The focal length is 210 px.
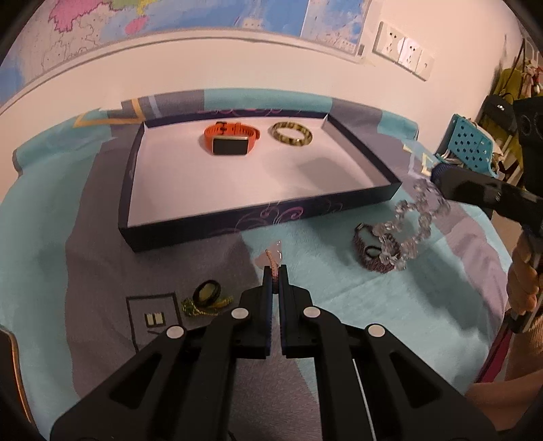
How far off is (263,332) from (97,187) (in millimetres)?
233

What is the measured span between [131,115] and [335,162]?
329 mm

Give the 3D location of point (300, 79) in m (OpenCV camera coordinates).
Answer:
(0.053, -0.266, 0.332)

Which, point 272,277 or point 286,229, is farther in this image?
point 286,229

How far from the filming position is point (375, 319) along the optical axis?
0.462 ft

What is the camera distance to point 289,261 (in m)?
0.165

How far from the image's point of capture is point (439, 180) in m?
0.087

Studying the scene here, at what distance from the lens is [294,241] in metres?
0.179

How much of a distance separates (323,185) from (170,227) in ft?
0.557

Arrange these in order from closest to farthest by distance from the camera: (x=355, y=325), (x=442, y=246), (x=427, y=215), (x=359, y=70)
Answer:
(x=427, y=215) → (x=355, y=325) → (x=442, y=246) → (x=359, y=70)

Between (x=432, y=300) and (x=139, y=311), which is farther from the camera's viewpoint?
(x=432, y=300)

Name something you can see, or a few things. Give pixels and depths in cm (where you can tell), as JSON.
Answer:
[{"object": "dark blue tray", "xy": [190, 229], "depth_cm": 14.7}, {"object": "orange smartwatch", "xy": [229, 137], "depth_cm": 21.9}, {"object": "yellow-brown bangle", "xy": [292, 134]}, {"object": "yellow-green cord", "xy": [205, 296]}, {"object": "pink cord bracelet", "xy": [272, 259]}, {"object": "blue perforated chair", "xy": [469, 144]}]

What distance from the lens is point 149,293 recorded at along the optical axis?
12.4 centimetres

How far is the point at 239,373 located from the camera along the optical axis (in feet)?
0.339

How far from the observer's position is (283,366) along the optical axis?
4.38 inches

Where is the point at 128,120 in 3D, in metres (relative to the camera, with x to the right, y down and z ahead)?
(-0.236, -0.161, 0.253)

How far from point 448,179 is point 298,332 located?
109 mm

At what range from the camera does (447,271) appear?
0.184m
